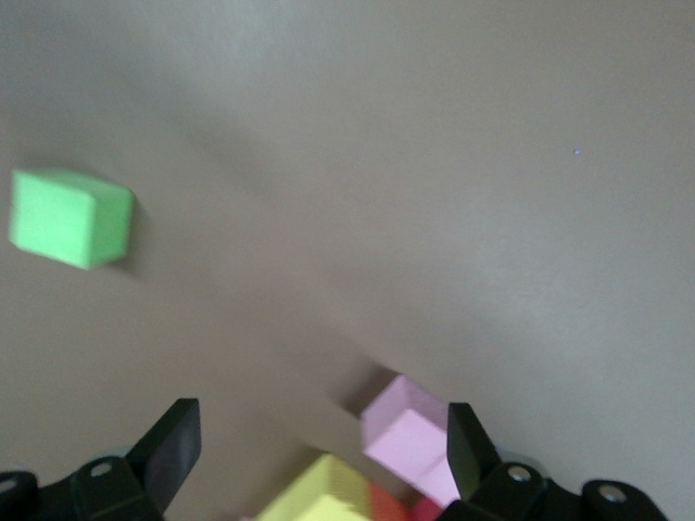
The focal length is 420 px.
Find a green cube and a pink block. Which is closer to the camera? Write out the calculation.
Green cube: pixel (71, 217), depth ~ 32.7 cm
Pink block: pixel (404, 422), depth ~ 37.6 cm
Depths: 32.7 < 37.6
Answer: green cube
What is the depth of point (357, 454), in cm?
45.8
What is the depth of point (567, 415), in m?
0.445
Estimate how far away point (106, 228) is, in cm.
35.4
